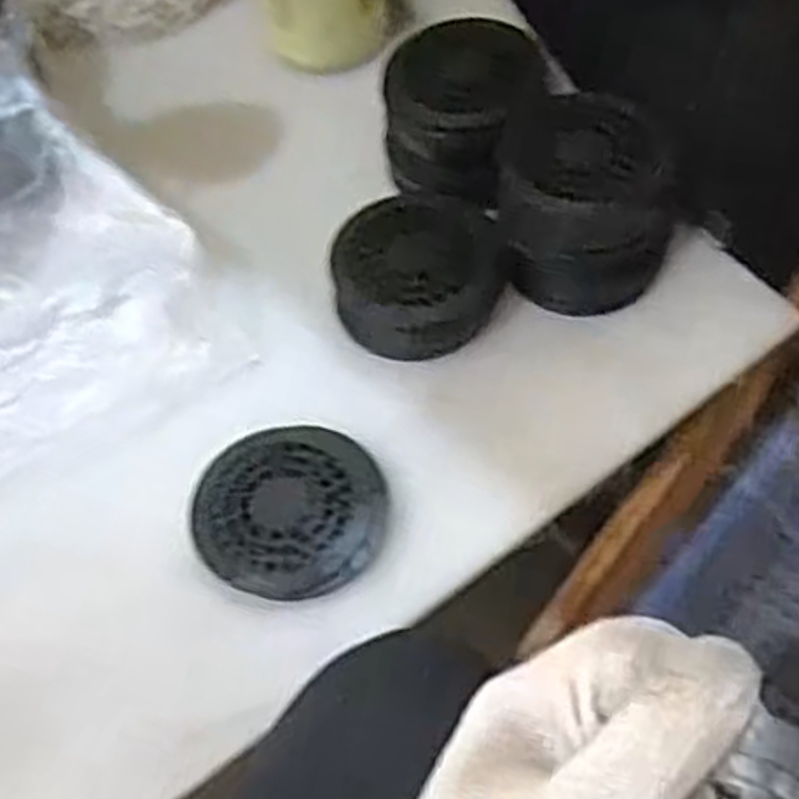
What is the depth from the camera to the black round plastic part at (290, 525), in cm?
59.6
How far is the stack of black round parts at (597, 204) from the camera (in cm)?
66.1
